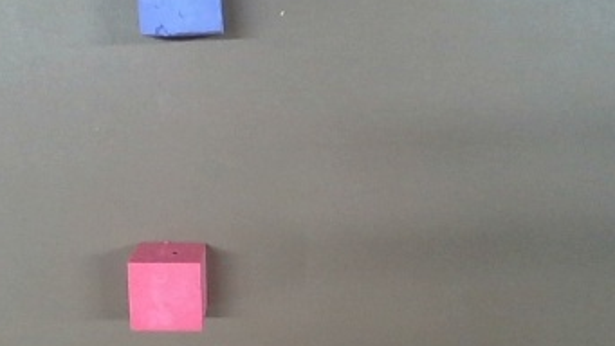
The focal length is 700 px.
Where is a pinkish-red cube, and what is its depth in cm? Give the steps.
Location: (166, 273)
Edge pixels: (167, 242), (167, 330)
Size in the image = 330 - 242 = 88 px
True size ~ 7.7 cm
Depth = focal length * true size / size in the image = 700 * 7.7 / 88 = 61.2 cm
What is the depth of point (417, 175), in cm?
60.3
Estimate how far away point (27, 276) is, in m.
0.631
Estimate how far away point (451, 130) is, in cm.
59.4
